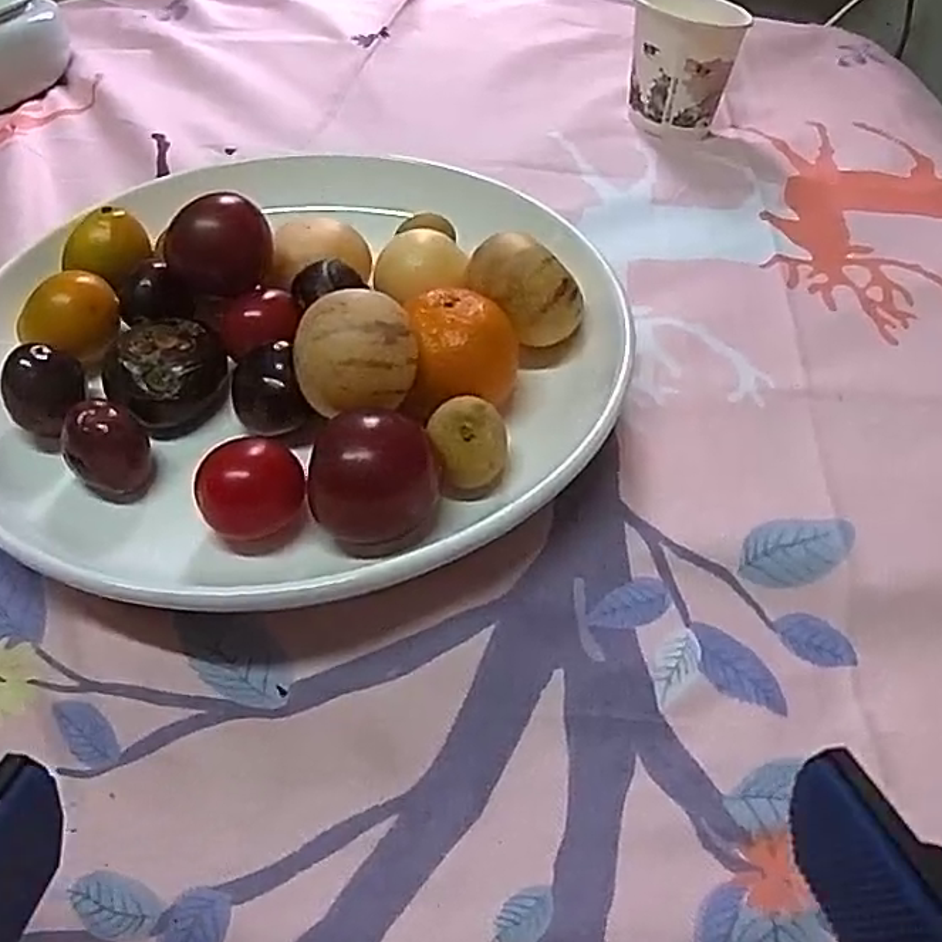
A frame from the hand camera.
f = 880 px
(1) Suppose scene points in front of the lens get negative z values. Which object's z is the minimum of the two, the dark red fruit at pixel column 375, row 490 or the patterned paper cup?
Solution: the patterned paper cup
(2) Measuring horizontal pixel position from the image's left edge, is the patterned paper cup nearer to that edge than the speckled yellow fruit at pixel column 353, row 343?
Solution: no
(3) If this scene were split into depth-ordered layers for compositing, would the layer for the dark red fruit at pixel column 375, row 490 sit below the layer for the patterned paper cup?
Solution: no
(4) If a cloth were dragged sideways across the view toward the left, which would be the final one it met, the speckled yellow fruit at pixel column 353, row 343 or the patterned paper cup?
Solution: the speckled yellow fruit
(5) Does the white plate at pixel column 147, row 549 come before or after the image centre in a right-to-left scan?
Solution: after
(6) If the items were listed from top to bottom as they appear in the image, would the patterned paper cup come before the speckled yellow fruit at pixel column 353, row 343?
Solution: yes
